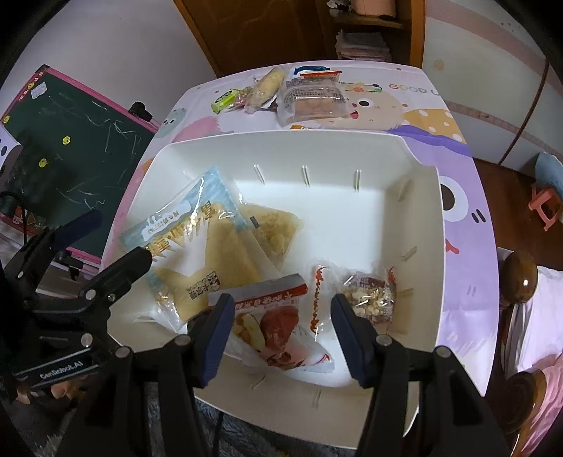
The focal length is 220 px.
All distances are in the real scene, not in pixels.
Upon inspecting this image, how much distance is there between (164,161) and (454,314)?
0.40m

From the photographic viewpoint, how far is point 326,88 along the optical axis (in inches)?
10.52

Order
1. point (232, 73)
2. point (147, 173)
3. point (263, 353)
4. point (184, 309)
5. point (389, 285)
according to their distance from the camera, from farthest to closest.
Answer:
point (232, 73) > point (147, 173) > point (184, 309) > point (389, 285) > point (263, 353)

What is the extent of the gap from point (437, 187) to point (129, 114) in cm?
85.9

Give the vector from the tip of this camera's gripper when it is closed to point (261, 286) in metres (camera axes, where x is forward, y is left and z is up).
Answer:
(0.029, 0.017, 0.003)

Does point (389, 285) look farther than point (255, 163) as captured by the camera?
No

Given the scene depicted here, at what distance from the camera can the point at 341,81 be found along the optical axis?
1.081 ft

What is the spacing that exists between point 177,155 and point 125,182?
47.1cm

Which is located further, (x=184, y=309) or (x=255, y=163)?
(x=255, y=163)

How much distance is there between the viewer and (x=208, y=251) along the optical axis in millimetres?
197

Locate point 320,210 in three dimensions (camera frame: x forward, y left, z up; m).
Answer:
(0.241, -0.043, 0.037)

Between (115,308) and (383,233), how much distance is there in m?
0.32

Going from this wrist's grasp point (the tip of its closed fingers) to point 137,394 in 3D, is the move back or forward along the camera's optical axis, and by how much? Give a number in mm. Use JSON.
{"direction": "back", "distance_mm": 81}

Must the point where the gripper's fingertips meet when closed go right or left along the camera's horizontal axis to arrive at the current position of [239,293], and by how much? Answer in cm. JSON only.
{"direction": "left", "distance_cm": 3.4}

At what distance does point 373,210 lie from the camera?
0.23m

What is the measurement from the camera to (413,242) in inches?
6.46

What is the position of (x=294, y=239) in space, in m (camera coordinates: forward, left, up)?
(0.236, -0.013, 0.003)

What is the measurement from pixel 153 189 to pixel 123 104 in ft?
3.04

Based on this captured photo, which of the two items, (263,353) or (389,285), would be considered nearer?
(263,353)

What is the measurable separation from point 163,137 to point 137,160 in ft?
0.87

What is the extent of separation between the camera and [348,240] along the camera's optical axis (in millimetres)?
221

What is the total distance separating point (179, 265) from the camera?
0.646 feet

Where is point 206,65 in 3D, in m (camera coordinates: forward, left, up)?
(1.114, 0.564, 1.302)

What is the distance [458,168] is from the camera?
0.702ft

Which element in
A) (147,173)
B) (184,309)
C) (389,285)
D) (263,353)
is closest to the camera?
(263,353)

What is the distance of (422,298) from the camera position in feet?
0.43

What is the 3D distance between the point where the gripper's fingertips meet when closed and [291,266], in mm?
99
